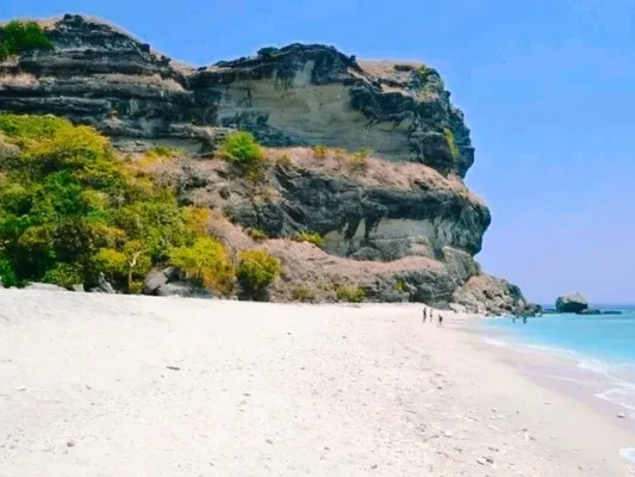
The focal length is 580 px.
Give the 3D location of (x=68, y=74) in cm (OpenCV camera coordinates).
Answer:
(-2400, -1579, 5559)

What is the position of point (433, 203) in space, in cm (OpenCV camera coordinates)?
(1246, -379, 6194)

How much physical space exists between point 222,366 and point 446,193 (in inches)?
2163

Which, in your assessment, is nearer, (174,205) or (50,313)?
(50,313)

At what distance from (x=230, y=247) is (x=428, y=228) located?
88.9 ft

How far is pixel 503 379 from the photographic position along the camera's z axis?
15.4 m

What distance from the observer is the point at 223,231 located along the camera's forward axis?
4332 centimetres

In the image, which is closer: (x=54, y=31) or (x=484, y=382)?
(x=484, y=382)

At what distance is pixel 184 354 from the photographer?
12508mm

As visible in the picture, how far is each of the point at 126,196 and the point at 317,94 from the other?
27.9 meters

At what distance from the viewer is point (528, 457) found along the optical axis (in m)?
8.12

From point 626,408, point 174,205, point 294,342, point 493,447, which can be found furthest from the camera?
point 174,205

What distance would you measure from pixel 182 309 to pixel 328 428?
1422 cm

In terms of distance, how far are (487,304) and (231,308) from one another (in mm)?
48455

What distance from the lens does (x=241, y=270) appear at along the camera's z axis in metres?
39.1

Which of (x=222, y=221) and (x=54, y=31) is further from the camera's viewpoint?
(x=54, y=31)

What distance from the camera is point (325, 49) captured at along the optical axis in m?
61.3

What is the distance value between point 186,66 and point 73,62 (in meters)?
13.7

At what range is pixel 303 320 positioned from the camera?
2533 centimetres

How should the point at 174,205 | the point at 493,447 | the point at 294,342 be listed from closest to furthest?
the point at 493,447 → the point at 294,342 → the point at 174,205

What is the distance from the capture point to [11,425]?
7.16 m

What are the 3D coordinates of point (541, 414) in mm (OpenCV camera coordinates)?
(4444, 3486, 11391)

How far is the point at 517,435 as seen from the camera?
30.4 ft
